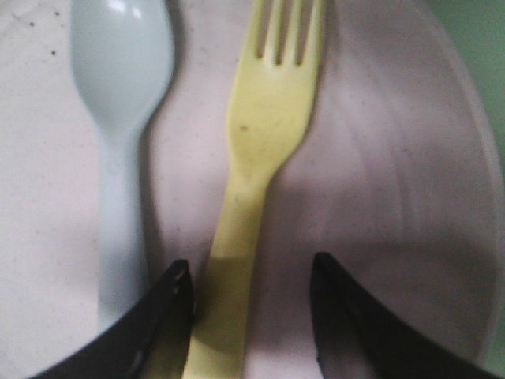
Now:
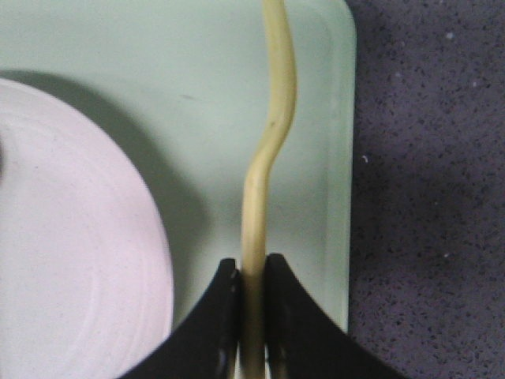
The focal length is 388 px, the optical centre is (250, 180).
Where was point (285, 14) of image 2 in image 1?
out of view
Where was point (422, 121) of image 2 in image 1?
out of view
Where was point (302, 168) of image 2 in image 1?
out of view
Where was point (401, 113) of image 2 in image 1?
out of view
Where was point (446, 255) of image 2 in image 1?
out of view
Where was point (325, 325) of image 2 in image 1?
on the gripper
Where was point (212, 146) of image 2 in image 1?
out of view
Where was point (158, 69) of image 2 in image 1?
out of view
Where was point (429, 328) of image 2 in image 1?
out of view
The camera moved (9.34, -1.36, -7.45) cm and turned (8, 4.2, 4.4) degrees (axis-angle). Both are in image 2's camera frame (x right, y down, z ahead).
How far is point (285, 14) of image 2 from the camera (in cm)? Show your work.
In image 1: out of view, so can't triangulate
Estimated depth ~ 13.5 cm
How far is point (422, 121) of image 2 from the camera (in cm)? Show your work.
In image 1: out of view, so can't triangulate
Estimated depth ~ 20.3 cm
